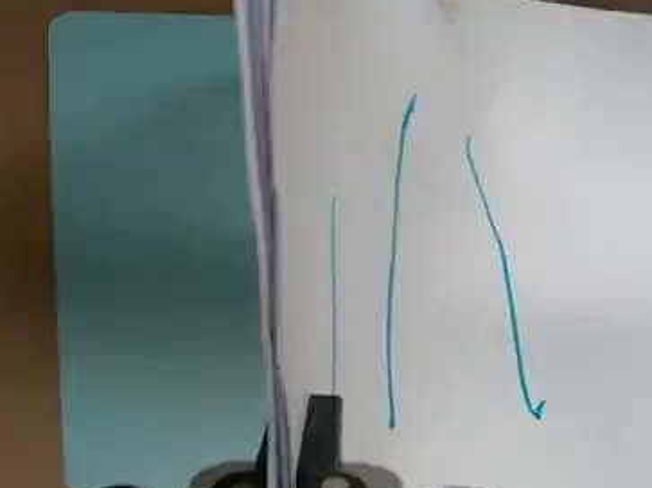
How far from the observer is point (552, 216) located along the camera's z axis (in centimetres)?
27.4

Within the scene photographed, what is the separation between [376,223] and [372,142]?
3.2 cm

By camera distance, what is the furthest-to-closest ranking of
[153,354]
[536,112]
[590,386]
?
[153,354] → [590,386] → [536,112]

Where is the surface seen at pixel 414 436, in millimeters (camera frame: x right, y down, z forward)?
(37, 82, 299)

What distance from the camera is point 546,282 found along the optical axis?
0.919 ft

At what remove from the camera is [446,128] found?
0.268 metres

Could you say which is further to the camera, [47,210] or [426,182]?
[47,210]

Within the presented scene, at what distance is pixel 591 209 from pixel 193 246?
6.50 inches

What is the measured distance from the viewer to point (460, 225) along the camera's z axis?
277mm

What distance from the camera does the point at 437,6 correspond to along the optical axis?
0.855ft

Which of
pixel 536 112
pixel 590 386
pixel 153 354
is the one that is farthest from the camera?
pixel 153 354

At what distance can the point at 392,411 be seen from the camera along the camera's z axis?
296 mm

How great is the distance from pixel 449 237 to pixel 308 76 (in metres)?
0.085

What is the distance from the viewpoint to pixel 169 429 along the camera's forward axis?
32.2 centimetres

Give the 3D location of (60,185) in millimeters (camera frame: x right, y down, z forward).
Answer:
(-115, -25, 304)

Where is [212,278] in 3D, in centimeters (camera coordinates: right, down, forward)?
(-4.8, 1.5, 30.3)

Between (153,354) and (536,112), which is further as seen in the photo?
(153,354)

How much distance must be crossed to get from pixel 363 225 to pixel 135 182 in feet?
0.328

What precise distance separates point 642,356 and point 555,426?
46 mm

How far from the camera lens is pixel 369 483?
4.49 inches

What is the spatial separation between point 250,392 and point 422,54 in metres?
0.162

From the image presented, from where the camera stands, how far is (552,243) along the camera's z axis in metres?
0.276
